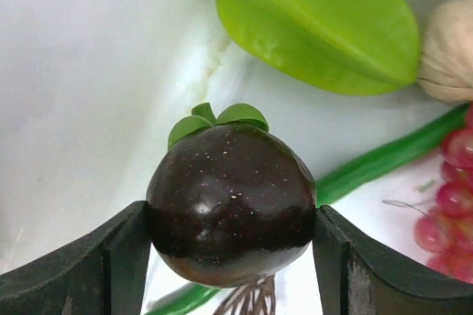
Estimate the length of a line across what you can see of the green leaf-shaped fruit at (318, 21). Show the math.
True size ≈ 8.4 cm
Opposite edges: (221, 21), (416, 21)
Size in pixels = 416 - 221 = 195 px
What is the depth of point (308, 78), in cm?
17.6
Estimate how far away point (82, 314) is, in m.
0.09
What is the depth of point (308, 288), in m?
0.22
